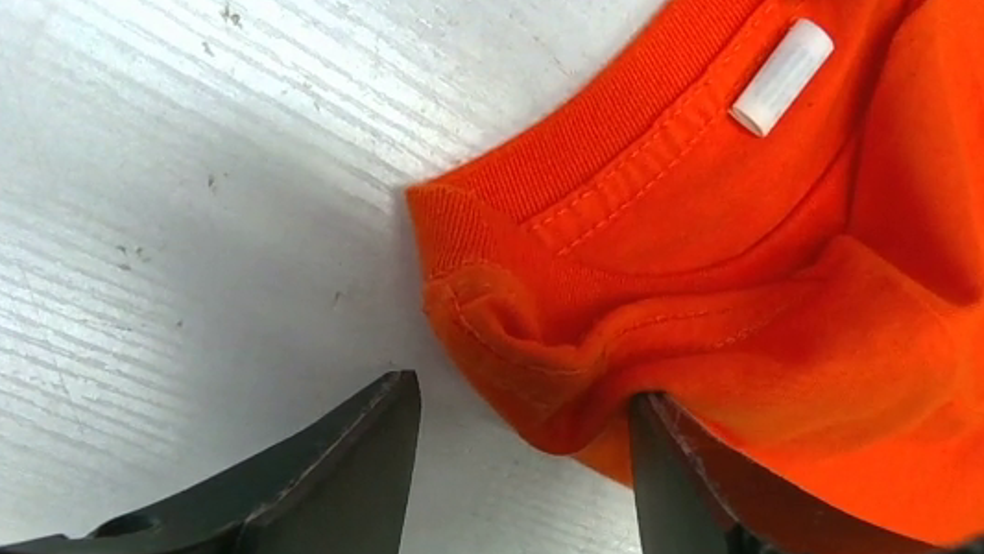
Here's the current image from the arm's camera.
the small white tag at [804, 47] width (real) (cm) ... 1.1
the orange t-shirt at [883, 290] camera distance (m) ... 0.166
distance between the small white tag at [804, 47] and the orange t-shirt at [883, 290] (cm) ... 5.8
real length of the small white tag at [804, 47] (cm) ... 2.7
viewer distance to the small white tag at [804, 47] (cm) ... 16.1
